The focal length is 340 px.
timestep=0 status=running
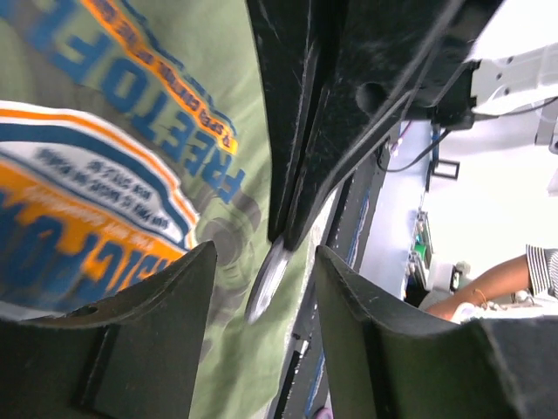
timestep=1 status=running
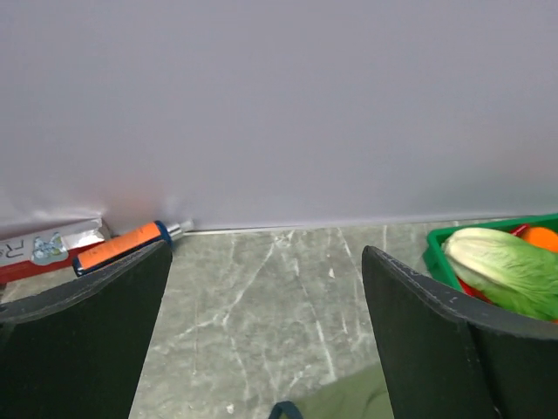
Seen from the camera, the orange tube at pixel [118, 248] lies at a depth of 50 centimetres.
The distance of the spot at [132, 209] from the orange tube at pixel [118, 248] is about 6 centimetres.
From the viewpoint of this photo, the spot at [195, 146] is 44 centimetres away.
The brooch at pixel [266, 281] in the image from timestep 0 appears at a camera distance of 13 centimetres.
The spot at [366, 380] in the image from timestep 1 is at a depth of 48 centimetres.
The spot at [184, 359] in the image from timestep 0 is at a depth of 10 centimetres.
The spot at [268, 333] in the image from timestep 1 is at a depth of 51 centimetres.
